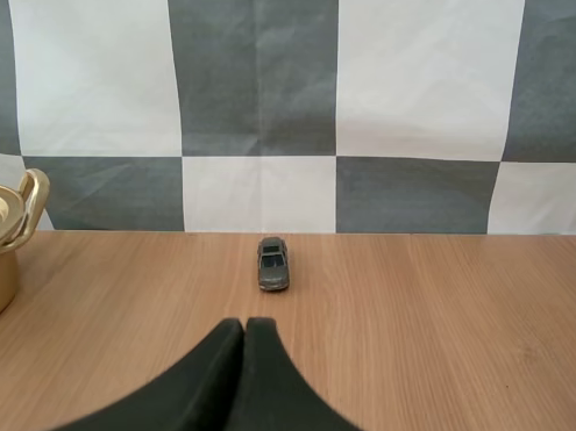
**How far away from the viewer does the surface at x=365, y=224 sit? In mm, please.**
465 millimeters

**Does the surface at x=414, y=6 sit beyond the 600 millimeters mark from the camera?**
No

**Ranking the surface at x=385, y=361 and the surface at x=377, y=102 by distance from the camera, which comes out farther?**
The surface at x=377, y=102

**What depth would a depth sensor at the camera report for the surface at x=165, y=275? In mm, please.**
400 millimeters

